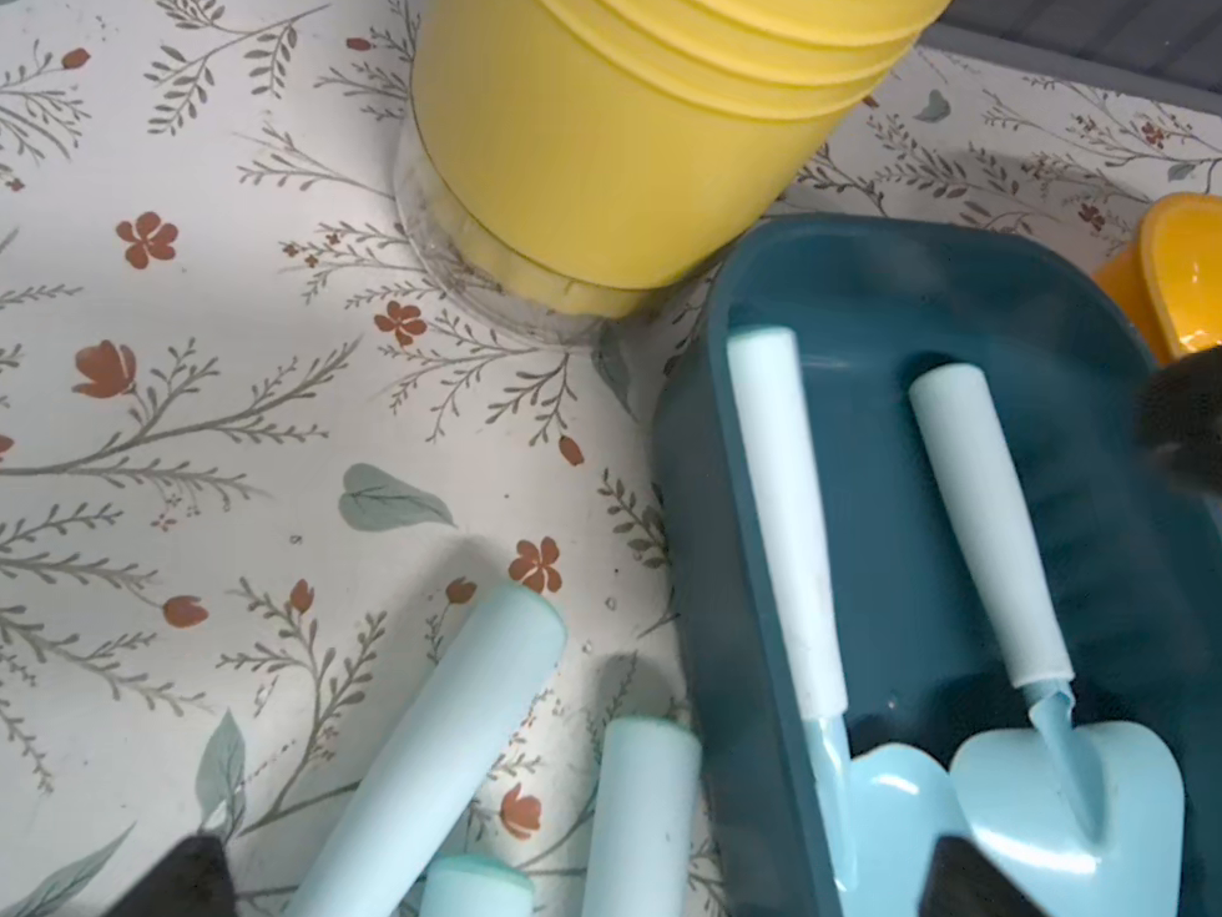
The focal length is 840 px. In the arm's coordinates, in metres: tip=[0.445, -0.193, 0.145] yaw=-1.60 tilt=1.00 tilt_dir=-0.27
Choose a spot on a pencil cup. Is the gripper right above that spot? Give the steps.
Pencil cup: at (666, 20)
Going straight down, the gripper lands at: (403, 878)
Offset right in the image ≈ 0.017 m
Offset up in the image ≈ 0.133 m
Image right, in the arm's axes = (cos(yaw), sin(yaw)) = (cos(-1.60), sin(-1.60)) = (-0.029, -1.000)
Image up, in the arm's axes = (-sin(yaw), cos(yaw)) = (1.000, -0.029)
Move = offset right × image right + offset up × image up = 0.017 × (-0.029, -1.000) + 0.133 × (1.000, -0.029) = (0.133, -0.021) m
Target = tip + move = (0.445, -0.193) + (0.133, -0.021) = (0.578, -0.214) m
Distance to move = √(0.133² + (-0.021)²) = 0.135 m
Lined up (within 0.02 m)? 0.135 ≥ 0.02, so no
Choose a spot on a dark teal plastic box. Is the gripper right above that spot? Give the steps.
Dark teal plastic box: at (890, 296)
Going straight down, the gripper lands at: (403, 878)
Offset right in the image ≈ 0.141 m
Offset up in the image ≈ 0.159 m
Image right, in the arm's axes = (cos(yaw), sin(yaw)) = (cos(-1.60), sin(-1.60)) = (-0.029, -1.000)
Image up, in the arm's axes = (-sin(yaw), cos(yaw)) = (1.000, -0.029)
Move = offset right × image right + offset up × image up = 0.141 × (-0.029, -1.000) + 0.159 × (1.000, -0.029) = (0.155, -0.146) m
Target = tip + move = (0.445, -0.193) + (0.155, -0.146) = (0.600, -0.339) m
Distance to move = √(0.155² + (-0.146)²) = 0.213 m
Lined up (within 0.02 m)? 0.213 ≥ 0.02, so no
